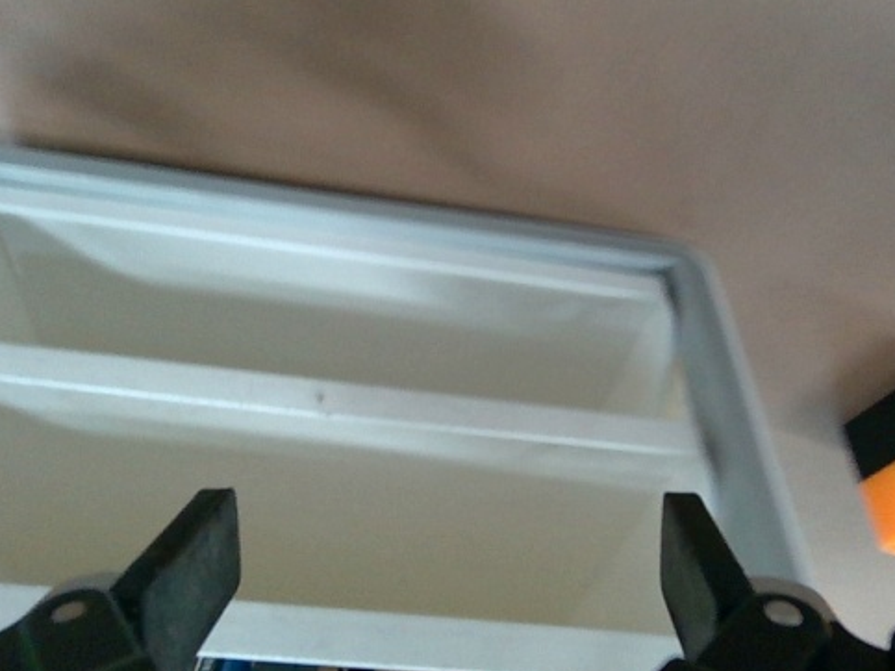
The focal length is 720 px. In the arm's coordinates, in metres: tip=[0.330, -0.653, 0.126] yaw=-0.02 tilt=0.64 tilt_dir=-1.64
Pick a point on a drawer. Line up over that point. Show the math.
Drawer: pixel (362, 631)
Going straight down, the gripper lands at: (477, 179)
Offset right in the image: about -0.021 m
Offset up in the image: about -0.022 m
Image right, in the arm's axes = (cos(yaw), sin(yaw)) = (cos(-0.02), sin(-0.02)) = (1.000, -0.020)
Image up, in the arm's axes = (-sin(yaw), cos(yaw)) = (0.020, 1.000)
Move = offset right * image right + offset up * image up = -0.021 * (1.000, -0.020) + (-0.022) * (0.020, 1.000) = (-0.021, -0.022) m
Goal = tip + move = (0.330, -0.653) + (-0.021, -0.022) = (0.309, -0.675) m
Length of the move = sqrt((-0.021)^2 + (-0.022)^2) = 0.030 m
Lined up already (within 0.02 m)? 0.030 >= 0.02, so no
